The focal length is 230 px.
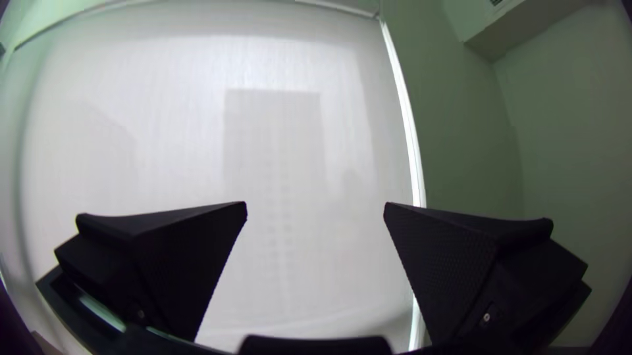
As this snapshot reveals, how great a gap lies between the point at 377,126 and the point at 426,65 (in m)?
0.39

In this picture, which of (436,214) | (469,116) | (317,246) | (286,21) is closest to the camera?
(436,214)

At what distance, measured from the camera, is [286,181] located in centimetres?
51.1

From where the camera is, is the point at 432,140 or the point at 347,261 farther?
the point at 432,140

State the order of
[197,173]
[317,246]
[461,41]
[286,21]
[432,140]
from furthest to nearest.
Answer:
[461,41], [432,140], [286,21], [317,246], [197,173]

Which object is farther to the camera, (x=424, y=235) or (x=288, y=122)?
(x=288, y=122)

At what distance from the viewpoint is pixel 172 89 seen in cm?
45.7

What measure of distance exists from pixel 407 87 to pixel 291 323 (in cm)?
78.0

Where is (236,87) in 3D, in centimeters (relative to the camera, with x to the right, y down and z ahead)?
(-19.6, -15.4, 51.3)

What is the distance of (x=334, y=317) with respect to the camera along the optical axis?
18.81 inches

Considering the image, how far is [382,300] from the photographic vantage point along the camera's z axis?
1.745 ft

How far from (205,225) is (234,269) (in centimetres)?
45.4

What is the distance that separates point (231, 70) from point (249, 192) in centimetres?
30.4

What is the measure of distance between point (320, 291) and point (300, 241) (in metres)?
0.15

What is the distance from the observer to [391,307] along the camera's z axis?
537 mm

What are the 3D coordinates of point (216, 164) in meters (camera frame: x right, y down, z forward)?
(-0.221, 0.031, 0.465)

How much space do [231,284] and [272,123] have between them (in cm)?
39.2

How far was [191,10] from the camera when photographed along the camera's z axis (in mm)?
508

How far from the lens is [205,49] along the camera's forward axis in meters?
0.50

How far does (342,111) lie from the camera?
59.8 centimetres

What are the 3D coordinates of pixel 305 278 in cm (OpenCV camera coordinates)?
(-2.6, 30.5, 47.9)

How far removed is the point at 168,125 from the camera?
440 millimetres

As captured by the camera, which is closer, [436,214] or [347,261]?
[436,214]
